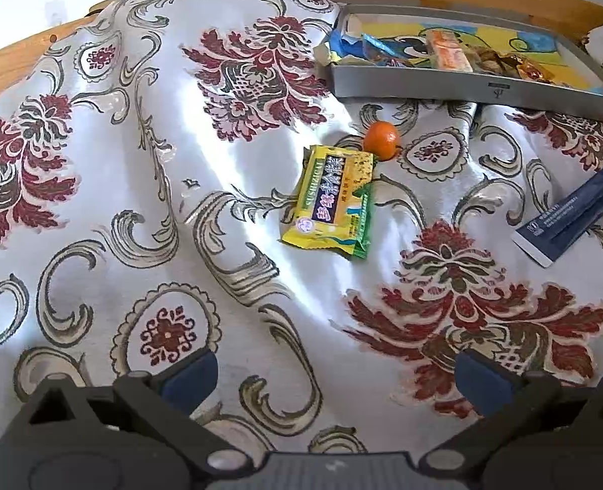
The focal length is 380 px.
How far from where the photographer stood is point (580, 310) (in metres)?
0.18

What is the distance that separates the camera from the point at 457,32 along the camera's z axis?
1.513 feet

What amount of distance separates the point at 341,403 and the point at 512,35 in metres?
0.58

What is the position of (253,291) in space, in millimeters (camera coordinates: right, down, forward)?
(-26, 24, 194)

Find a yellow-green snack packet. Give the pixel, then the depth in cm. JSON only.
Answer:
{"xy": [331, 202], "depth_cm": 27.1}

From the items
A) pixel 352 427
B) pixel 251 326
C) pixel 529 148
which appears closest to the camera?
pixel 352 427

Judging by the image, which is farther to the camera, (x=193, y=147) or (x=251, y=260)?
(x=193, y=147)

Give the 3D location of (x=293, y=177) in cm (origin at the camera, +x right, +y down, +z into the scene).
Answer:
(-0.7, -5.3, 29.1)

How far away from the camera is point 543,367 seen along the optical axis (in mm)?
158

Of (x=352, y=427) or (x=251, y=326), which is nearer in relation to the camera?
(x=352, y=427)

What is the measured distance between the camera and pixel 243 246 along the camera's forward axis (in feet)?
0.70

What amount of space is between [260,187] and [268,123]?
0.229 ft

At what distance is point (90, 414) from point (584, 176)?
390 mm

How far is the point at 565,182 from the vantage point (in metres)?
0.28

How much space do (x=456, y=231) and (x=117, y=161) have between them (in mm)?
279

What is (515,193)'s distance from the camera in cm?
26.7

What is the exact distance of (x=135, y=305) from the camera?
0.21m

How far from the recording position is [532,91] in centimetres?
30.0

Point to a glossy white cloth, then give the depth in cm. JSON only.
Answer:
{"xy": [143, 193], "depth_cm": 26.9}
